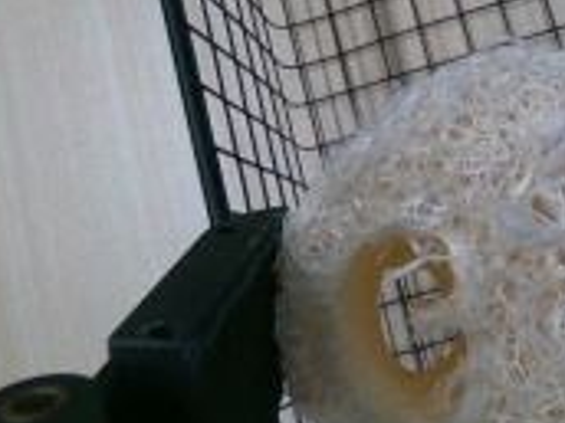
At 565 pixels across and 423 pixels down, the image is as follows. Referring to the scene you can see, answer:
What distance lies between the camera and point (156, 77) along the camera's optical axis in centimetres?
23.9

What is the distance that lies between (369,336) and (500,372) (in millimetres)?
15

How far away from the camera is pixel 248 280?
79 mm

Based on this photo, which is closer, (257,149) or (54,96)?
(257,149)

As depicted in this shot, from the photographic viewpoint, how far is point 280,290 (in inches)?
3.36

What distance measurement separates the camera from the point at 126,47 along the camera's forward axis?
24.3 cm

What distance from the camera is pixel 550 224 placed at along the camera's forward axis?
0.221 feet

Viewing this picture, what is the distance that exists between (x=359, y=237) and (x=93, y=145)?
18.4cm

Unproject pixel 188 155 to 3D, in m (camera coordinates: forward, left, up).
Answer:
(0.234, 0.027, 0.017)

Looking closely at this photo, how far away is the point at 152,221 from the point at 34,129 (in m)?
0.051

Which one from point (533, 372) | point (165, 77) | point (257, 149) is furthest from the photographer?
point (165, 77)

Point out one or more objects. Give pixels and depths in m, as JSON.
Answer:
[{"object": "loofah slice", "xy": [517, 286], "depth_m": 0.069}]

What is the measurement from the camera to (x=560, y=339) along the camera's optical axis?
0.069 metres

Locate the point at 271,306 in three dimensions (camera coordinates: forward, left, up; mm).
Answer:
(85, 1, -11)

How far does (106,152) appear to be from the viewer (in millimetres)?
242

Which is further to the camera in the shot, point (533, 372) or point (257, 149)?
point (257, 149)

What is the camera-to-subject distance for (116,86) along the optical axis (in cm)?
24.3
